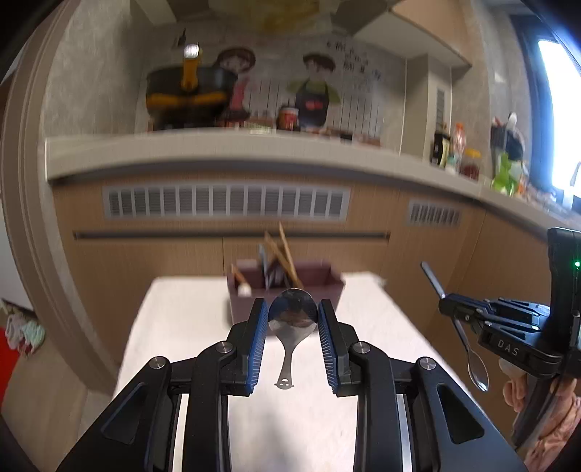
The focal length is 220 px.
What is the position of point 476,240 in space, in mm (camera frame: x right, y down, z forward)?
(699, -17, 626)

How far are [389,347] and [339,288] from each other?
0.528 feet

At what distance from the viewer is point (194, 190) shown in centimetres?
43.0

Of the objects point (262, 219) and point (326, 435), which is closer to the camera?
point (326, 435)

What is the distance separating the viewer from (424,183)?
0.520m

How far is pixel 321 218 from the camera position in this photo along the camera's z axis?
1.709 feet

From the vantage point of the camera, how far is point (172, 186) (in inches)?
16.31

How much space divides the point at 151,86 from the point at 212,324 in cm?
65.9

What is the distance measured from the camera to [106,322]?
0.506 metres

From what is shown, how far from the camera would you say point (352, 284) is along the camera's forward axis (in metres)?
0.552

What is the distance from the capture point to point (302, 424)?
8.72 inches

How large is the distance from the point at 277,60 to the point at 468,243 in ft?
3.734

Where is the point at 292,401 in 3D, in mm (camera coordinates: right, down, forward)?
(1, 217, 255)

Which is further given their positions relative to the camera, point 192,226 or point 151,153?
point 192,226

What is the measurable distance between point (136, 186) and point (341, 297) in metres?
0.531

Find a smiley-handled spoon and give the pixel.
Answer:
(292,316)

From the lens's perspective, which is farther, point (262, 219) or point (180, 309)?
point (262, 219)

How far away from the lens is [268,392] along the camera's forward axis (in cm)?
26.5
